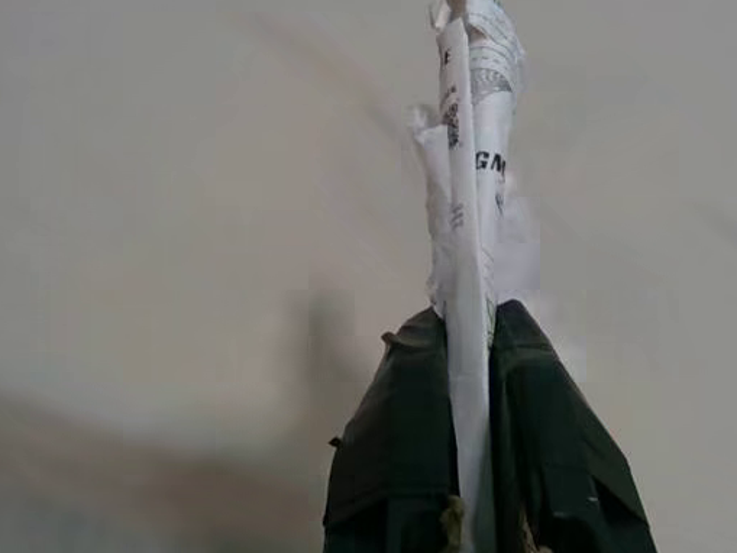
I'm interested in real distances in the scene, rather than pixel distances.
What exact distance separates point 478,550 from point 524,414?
0.017m

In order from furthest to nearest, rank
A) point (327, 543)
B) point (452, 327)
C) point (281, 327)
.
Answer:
point (281, 327), point (452, 327), point (327, 543)

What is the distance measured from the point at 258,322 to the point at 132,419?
0.262ft

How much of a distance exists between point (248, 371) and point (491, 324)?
252 mm

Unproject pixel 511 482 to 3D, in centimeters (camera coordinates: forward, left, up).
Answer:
(6.6, -1.6, -2.3)

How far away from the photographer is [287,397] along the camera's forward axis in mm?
312

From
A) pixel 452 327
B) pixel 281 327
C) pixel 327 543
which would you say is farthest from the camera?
pixel 281 327

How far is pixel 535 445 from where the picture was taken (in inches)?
2.55

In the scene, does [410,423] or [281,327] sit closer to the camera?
[410,423]

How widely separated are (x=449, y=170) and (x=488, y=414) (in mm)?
44

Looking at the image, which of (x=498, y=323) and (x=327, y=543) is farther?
(x=498, y=323)

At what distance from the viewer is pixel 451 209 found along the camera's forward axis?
0.094m

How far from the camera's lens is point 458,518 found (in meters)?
0.061

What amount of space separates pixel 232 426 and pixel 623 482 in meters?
0.268

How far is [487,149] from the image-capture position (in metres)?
0.103

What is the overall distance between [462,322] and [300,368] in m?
0.246

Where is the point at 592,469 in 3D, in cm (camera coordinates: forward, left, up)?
(6.3, -2.4, -2.1)

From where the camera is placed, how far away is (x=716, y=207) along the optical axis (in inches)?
15.50

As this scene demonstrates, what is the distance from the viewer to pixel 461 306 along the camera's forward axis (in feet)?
0.273

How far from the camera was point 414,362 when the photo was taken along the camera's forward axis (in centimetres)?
7.4

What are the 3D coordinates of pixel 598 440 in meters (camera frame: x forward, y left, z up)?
(0.067, -0.027, -0.019)

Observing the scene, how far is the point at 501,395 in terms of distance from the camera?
73mm

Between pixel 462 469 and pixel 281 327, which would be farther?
pixel 281 327
